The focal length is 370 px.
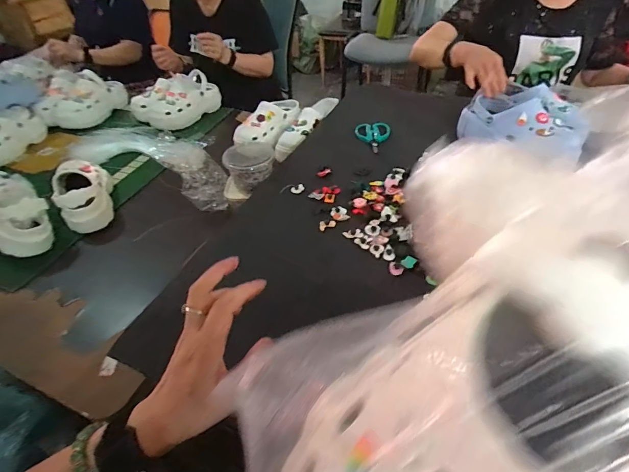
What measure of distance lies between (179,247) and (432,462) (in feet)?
2.647

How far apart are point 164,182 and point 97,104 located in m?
0.452

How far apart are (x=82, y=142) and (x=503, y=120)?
108.8 cm

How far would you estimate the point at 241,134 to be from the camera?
3.347ft

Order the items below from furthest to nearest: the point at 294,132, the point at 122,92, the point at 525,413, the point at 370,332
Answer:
the point at 122,92
the point at 294,132
the point at 370,332
the point at 525,413

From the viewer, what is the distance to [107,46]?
4.698 feet

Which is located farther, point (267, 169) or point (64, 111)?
point (64, 111)

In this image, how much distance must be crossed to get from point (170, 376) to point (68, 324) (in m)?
0.518

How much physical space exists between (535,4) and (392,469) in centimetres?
122.5

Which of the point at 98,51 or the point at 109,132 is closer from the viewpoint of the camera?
the point at 109,132

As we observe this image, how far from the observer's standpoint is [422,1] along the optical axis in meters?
2.207

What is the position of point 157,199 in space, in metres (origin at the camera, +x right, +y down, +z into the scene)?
(-0.412, -0.094, 0.964)

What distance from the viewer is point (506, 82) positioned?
789mm

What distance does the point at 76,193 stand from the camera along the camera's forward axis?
2.663ft

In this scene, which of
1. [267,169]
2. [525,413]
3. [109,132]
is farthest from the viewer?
[109,132]

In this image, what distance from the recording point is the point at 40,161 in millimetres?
1093

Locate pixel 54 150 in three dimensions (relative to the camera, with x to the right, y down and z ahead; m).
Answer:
(-0.767, -0.253, 1.087)

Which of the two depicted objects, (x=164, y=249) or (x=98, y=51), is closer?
(x=164, y=249)

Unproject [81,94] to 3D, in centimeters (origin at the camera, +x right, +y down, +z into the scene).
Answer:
(-73.4, -44.6, 115.8)

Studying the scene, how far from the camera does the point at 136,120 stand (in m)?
1.207

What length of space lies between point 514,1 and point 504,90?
39.5cm

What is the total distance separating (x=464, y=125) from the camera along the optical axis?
824mm

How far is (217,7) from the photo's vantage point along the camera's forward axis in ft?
4.446
